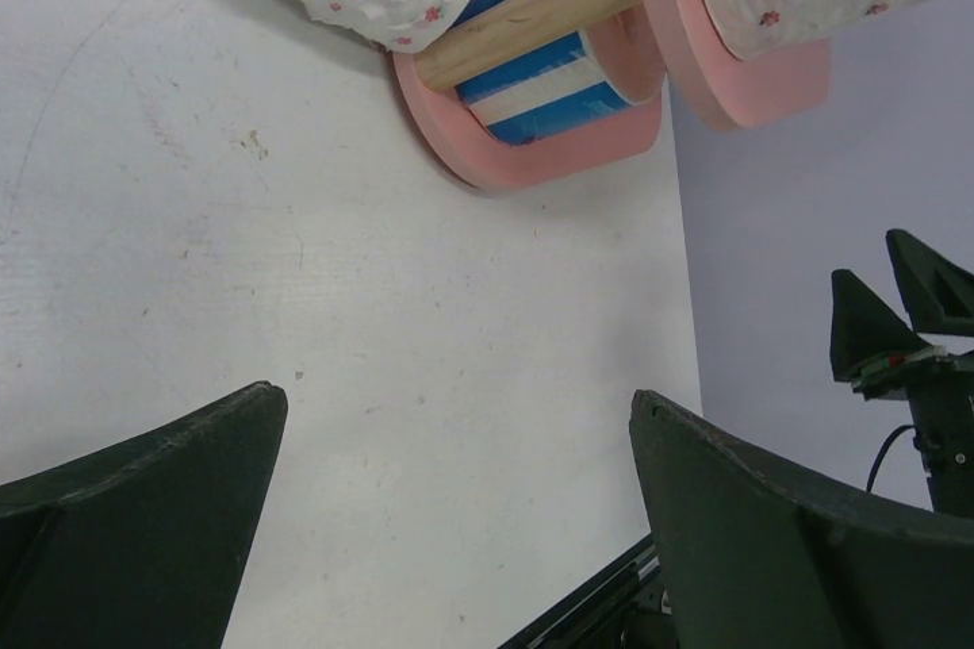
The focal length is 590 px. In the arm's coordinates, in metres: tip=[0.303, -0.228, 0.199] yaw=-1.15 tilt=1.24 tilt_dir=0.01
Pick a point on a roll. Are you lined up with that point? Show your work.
Roll: pixel (586, 75)
Going straight down, the gripper lands at: (161, 409)
Gap right in the image ~ 0.171 m
Gap up in the image ~ 0.198 m
Image right, in the arm's axes = (cos(yaw), sin(yaw)) = (cos(-1.15), sin(-1.15)) = (0.408, -0.913)
Image up, in the arm's axes = (-sin(yaw), cos(yaw)) = (0.913, 0.408)
Move = gap right * image right + gap up * image up = 0.171 * (0.408, -0.913) + 0.198 * (0.913, 0.408) = (0.251, -0.075) m
New position = tip + move = (0.303, -0.228) + (0.251, -0.075) = (0.554, -0.303) m
Length of the move = sqrt(0.251**2 + (-0.075)**2) = 0.262 m
Lined up (within 0.02 m)? 0.262 >= 0.02, so no
